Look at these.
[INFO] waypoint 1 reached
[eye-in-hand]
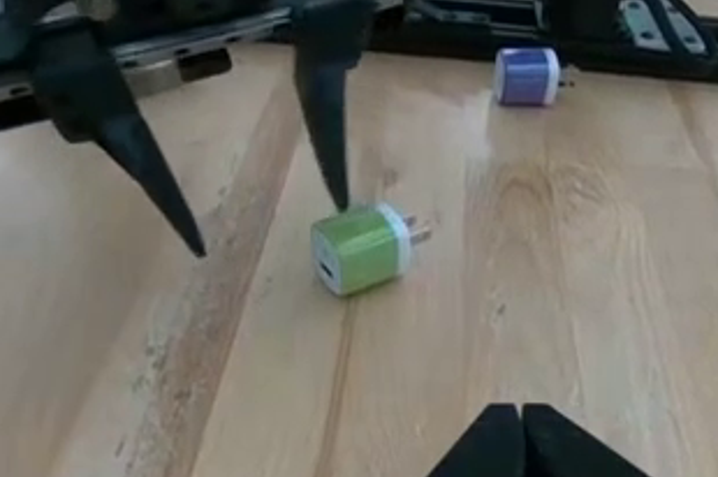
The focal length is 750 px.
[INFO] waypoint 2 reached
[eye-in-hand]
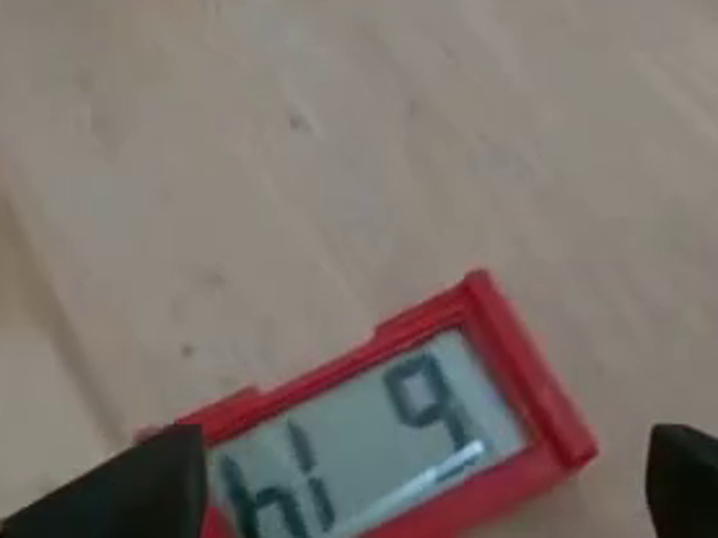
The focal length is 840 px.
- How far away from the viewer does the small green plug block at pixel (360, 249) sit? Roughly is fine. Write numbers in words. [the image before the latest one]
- thirty-two centimetres
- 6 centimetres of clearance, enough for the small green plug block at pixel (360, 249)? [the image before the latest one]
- yes
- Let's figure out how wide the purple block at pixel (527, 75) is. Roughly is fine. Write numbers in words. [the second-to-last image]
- four centimetres
